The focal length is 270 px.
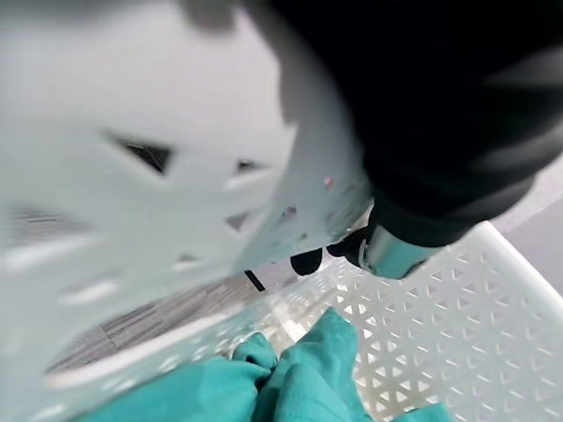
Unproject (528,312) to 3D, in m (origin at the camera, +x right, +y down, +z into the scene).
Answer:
(0.127, 0.045, 0.146)

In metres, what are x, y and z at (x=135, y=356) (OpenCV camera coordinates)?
(-0.044, 0.037, 0.080)

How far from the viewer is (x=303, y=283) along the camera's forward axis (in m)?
0.152

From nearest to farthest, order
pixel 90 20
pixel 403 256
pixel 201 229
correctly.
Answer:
pixel 90 20 → pixel 201 229 → pixel 403 256

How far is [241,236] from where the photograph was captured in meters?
0.061

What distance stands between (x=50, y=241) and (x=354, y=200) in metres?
0.068

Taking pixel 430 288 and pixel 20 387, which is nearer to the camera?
pixel 20 387

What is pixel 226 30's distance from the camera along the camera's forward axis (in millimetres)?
33

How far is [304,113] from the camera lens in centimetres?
4.6

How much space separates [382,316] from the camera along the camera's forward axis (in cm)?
20.1

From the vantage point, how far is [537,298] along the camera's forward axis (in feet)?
0.473

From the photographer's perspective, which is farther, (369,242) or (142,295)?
(369,242)

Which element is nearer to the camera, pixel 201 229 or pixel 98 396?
pixel 201 229

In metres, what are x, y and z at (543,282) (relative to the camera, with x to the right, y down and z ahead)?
(0.135, 0.029, 0.146)

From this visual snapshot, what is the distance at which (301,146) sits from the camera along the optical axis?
5.0cm

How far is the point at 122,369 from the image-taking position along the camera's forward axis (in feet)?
0.255

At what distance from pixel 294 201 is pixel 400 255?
35mm

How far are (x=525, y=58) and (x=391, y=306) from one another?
187mm

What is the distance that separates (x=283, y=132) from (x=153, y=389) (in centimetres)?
9.1

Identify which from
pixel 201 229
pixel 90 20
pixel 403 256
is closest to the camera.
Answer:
pixel 90 20

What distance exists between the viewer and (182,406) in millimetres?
86

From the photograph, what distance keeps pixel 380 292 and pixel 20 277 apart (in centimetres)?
20.3

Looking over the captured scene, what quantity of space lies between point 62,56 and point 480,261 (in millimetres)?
195
